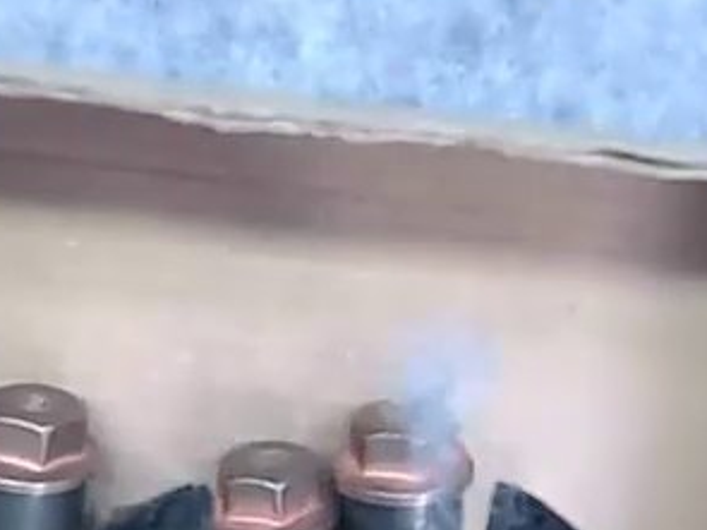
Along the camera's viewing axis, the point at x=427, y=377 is 6.6 inches out.
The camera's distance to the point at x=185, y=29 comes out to 6.2 inches.
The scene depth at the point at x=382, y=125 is 4.4 inches.
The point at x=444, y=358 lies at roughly 6.6 inches from the camera.
